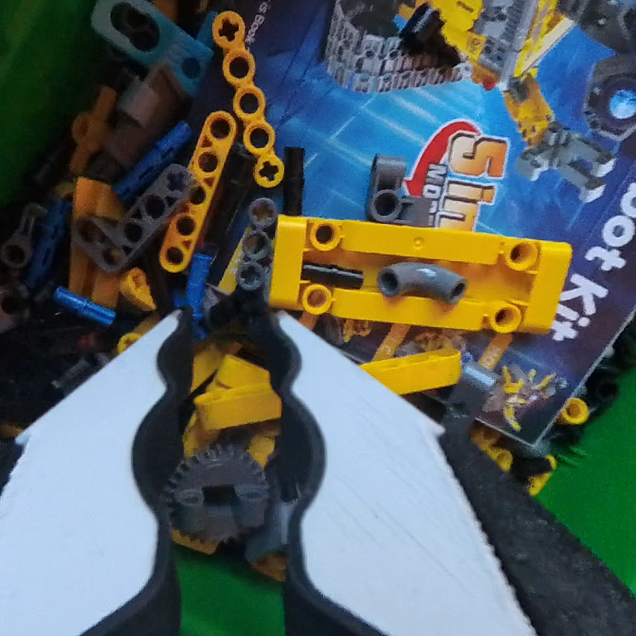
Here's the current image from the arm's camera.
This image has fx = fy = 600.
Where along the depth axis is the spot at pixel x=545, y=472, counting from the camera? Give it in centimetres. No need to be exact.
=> approximately 20 centimetres
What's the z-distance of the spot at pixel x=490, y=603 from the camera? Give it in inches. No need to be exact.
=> approximately 3 inches
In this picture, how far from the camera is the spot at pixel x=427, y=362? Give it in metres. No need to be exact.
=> approximately 0.16 metres
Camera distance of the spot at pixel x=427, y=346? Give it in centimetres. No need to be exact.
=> approximately 17 centimetres
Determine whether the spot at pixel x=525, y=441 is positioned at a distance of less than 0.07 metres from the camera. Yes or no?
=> no
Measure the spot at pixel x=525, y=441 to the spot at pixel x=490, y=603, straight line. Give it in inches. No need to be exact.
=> approximately 5 inches
